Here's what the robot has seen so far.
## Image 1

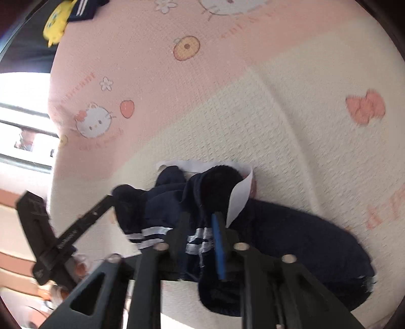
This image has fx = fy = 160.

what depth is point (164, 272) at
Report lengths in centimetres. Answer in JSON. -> {"answer_cm": 6.1}
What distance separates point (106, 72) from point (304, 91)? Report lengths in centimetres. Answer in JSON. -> {"answer_cm": 47.0}
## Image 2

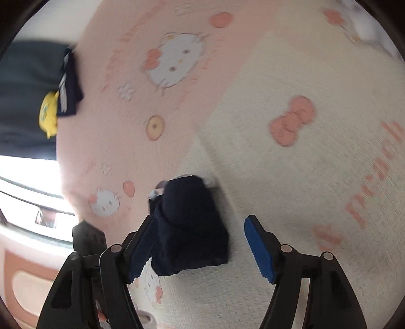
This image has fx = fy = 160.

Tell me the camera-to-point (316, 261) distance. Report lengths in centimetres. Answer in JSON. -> {"answer_cm": 6.3}
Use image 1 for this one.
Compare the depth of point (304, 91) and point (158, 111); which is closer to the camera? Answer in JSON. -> {"answer": "point (304, 91)"}
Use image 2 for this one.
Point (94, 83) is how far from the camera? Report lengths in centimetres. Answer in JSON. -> {"answer_cm": 34.5}
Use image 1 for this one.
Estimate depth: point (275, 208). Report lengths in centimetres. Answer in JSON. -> {"answer_cm": 11.6}
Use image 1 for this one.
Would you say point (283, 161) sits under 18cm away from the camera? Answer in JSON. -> {"answer": true}
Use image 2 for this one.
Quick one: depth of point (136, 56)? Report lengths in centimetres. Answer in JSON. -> {"answer_cm": 33.9}
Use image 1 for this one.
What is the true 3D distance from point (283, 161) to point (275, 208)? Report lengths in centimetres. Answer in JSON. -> {"answer_cm": 4.7}
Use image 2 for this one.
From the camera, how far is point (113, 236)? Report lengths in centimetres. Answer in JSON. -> {"answer_cm": 50.8}
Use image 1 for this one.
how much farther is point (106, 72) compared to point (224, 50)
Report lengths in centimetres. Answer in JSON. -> {"answer_cm": 9.1}
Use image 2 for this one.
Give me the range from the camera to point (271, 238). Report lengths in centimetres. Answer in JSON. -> {"answer_cm": 8.6}
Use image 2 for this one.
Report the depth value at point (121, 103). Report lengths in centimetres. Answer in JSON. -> {"answer_cm": 37.5}
